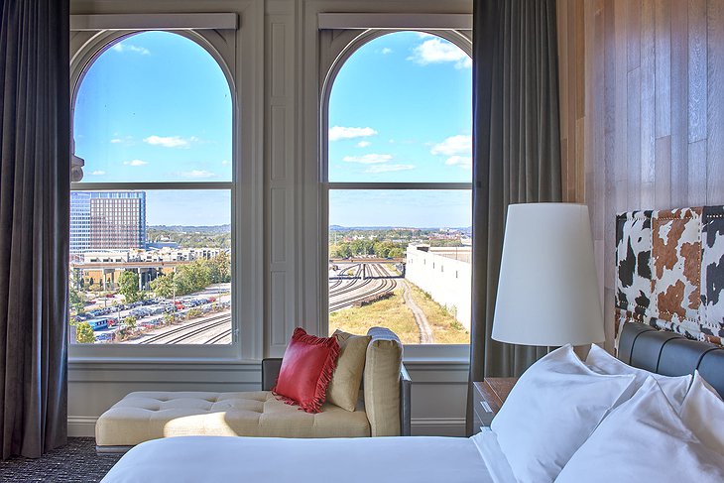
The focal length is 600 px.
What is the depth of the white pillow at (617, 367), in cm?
171.6
